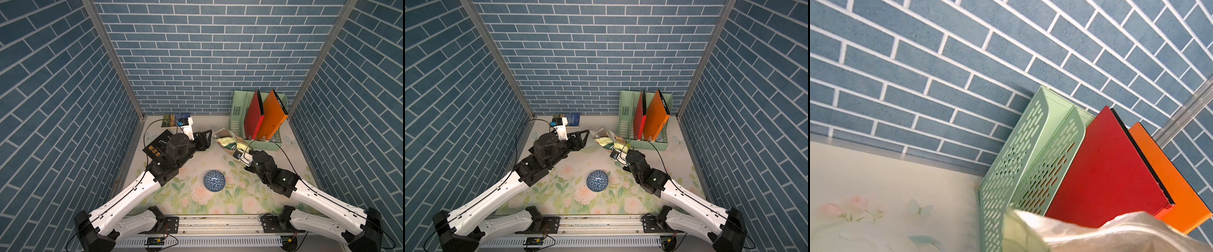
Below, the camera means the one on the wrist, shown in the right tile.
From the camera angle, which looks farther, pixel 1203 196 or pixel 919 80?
pixel 1203 196

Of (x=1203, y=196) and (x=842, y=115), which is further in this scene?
(x=1203, y=196)

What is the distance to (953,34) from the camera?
1.670 ft

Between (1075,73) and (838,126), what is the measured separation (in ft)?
1.546

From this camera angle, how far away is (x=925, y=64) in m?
0.529

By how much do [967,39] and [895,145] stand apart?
265 mm

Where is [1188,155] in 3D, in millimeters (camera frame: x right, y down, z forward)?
(519, 78, 697)

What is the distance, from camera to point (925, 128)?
1.991 ft

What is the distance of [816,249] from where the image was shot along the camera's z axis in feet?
1.303

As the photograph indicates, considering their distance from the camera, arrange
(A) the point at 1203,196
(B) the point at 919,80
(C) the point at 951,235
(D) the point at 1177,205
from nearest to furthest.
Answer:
(D) the point at 1177,205 → (C) the point at 951,235 → (B) the point at 919,80 → (A) the point at 1203,196

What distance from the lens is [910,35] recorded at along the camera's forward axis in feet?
1.630

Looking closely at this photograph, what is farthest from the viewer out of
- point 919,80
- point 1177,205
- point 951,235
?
point 919,80

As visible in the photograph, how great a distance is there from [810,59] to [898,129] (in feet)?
0.546

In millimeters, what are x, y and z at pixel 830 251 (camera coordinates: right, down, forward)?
(-253, 171, 402)

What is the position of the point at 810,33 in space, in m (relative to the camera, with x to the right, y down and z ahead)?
(-0.276, -0.114, 0.462)

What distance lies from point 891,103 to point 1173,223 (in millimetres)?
562

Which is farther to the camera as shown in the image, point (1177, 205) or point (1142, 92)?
point (1142, 92)

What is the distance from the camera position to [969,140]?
649 millimetres

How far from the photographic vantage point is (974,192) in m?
0.616

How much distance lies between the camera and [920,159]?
24.70 inches

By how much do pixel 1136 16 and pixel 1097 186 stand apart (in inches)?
13.30

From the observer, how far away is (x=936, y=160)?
25.57 inches

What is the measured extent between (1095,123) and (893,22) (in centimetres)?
37.1
